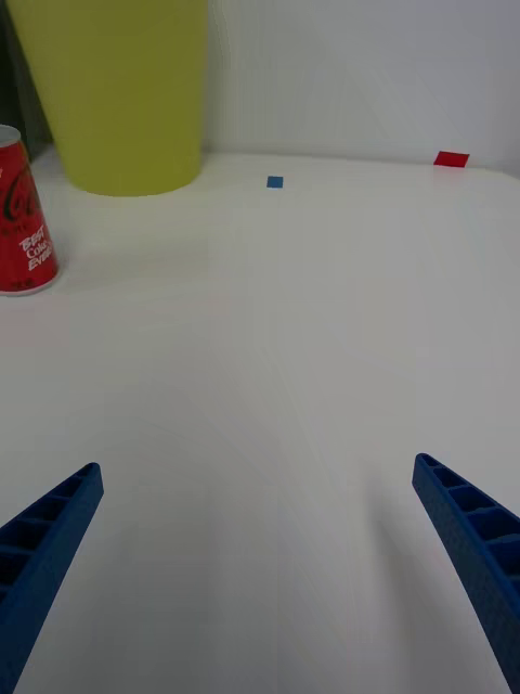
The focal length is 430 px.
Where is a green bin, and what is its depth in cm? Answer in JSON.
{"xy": [120, 88], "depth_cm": 38.5}
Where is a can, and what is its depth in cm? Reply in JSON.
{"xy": [25, 216], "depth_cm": 27.9}
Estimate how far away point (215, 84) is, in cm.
53.6
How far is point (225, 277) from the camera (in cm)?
34.6
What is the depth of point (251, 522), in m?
0.191
